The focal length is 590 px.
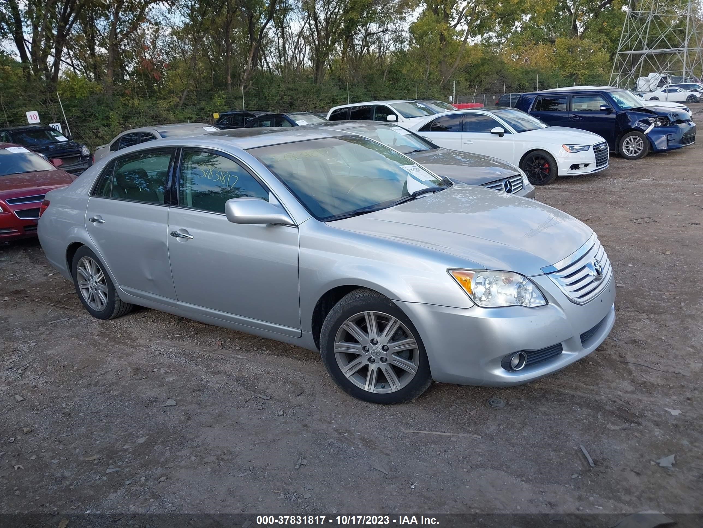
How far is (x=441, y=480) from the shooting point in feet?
9.67

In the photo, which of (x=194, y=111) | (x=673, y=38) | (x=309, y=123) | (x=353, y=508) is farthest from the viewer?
(x=673, y=38)

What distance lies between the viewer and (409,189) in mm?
4457

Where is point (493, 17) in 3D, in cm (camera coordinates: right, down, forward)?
(762, -1322, 3191)

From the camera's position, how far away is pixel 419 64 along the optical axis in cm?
3475

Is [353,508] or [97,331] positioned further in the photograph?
[97,331]

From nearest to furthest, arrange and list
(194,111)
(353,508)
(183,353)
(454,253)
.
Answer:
1. (353,508)
2. (454,253)
3. (183,353)
4. (194,111)

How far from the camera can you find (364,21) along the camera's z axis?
28.9m

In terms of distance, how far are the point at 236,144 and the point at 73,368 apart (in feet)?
6.82

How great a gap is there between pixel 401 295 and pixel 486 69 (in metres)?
40.6

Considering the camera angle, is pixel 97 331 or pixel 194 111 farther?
pixel 194 111

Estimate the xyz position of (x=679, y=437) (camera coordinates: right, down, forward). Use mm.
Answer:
(1742, 917, 3156)

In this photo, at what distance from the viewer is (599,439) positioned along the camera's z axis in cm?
319

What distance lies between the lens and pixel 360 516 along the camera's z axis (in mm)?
2730

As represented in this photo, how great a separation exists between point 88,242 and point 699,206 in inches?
320

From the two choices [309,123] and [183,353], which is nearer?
[183,353]

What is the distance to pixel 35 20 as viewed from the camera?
19.3 metres

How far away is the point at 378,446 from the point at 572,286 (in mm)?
1439

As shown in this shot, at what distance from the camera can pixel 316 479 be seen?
301 cm

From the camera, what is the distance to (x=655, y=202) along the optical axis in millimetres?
9125

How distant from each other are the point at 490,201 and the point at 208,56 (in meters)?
24.5

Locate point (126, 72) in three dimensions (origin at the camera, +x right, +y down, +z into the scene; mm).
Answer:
(-8857, -7515, 23391)

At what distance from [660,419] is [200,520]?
2.52m
